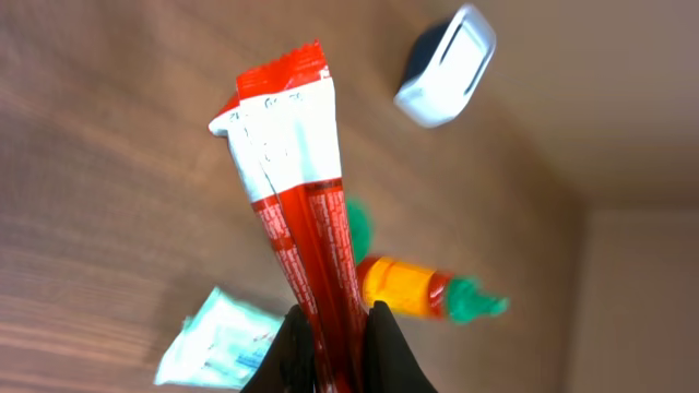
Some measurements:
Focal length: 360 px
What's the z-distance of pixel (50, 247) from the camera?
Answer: ~256 mm
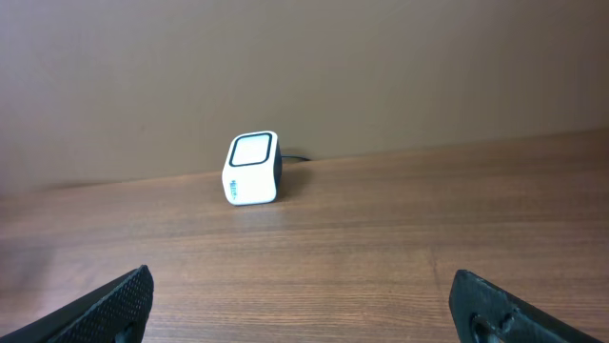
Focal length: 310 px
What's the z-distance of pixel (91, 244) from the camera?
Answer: ~502 mm
